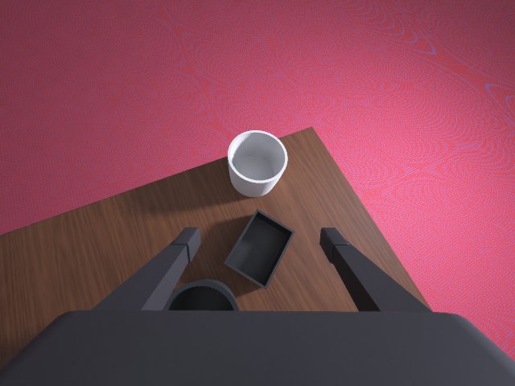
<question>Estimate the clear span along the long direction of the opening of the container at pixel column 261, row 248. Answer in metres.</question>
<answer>around 0.08 m</answer>
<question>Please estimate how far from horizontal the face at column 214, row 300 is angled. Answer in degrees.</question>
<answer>around 0 deg</answer>
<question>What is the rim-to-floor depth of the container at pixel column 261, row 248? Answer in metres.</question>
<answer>around 0.03 m</answer>
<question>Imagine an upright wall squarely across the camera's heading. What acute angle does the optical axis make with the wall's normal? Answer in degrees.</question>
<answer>around 68 deg</answer>
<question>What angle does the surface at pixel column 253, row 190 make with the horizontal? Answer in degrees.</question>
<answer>around 87 deg</answer>
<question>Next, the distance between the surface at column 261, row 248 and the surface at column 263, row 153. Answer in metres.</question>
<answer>around 0.16 m</answer>
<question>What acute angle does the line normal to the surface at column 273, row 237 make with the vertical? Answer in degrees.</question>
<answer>around 0 deg</answer>
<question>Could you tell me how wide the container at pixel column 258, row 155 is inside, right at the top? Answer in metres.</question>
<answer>around 0.08 m</answer>
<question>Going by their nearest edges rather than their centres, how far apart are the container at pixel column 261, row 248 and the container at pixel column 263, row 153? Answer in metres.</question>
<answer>around 0.03 m</answer>
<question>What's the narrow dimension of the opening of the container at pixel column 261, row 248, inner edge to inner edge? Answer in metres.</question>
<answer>around 0.06 m</answer>
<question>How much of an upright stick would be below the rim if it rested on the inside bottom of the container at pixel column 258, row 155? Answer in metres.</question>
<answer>around 0.06 m</answer>
